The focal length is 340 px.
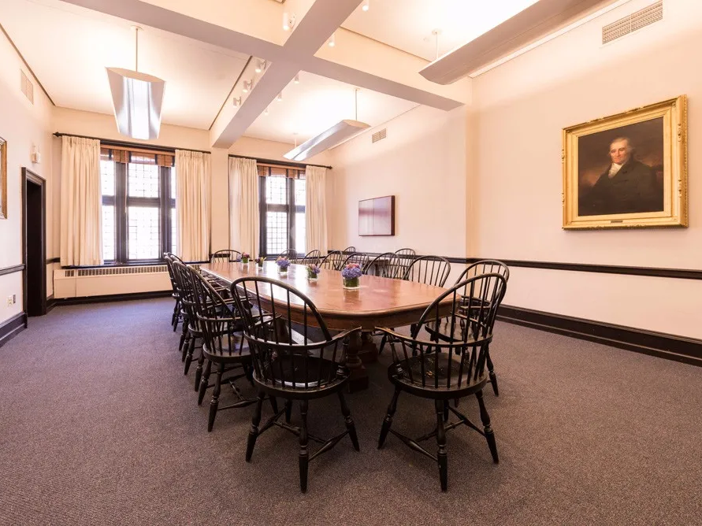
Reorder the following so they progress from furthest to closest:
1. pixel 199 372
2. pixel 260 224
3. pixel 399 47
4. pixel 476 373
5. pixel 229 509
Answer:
pixel 260 224 → pixel 399 47 → pixel 199 372 → pixel 476 373 → pixel 229 509

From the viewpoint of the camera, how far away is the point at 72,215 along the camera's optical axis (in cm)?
543

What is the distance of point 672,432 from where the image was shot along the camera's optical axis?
1912 mm

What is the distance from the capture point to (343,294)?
2.26m

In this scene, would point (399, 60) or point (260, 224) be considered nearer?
point (399, 60)

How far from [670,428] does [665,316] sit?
5.29 ft

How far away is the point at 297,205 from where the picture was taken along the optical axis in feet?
24.6

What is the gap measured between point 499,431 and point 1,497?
2.35m

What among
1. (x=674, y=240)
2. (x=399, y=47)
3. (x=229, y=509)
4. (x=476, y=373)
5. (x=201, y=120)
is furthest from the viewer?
(x=201, y=120)

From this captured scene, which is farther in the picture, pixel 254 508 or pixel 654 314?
pixel 654 314

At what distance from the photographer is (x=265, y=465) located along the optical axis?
1640 millimetres

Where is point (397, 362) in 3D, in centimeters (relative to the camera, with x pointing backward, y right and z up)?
(-164, 22, -47)

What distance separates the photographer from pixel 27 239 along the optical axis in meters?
4.49

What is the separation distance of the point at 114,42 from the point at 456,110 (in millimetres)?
4121

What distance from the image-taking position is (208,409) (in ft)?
7.16

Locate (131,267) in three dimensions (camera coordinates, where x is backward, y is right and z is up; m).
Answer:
(-5.90, -3.81, -0.07)

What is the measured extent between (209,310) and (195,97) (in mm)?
4054

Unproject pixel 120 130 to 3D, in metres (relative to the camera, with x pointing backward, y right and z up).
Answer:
(-4.53, -3.07, 1.77)

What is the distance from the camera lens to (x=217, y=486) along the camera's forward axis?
4.92ft

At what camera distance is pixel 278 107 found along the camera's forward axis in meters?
5.35

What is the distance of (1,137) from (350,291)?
3.96 meters

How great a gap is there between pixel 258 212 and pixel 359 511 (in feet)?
20.3

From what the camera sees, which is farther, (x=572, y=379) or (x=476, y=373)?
(x=572, y=379)
